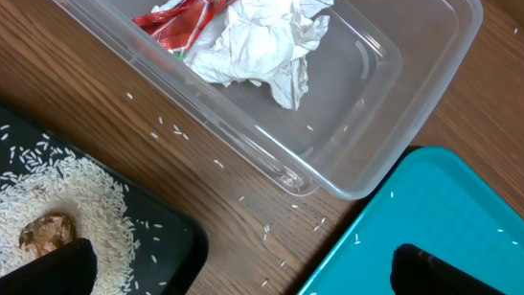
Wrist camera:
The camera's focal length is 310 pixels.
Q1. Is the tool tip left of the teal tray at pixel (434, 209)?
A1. Yes

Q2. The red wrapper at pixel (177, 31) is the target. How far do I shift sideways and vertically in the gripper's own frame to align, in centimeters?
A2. 5.4 cm to the left, 4.6 cm up

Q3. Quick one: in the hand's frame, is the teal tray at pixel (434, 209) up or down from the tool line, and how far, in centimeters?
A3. 12.4 cm down

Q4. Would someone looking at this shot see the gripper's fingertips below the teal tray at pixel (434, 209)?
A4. Yes

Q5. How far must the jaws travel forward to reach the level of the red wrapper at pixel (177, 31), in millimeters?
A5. 196 mm

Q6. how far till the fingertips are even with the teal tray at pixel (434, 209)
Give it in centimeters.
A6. 18.5 cm

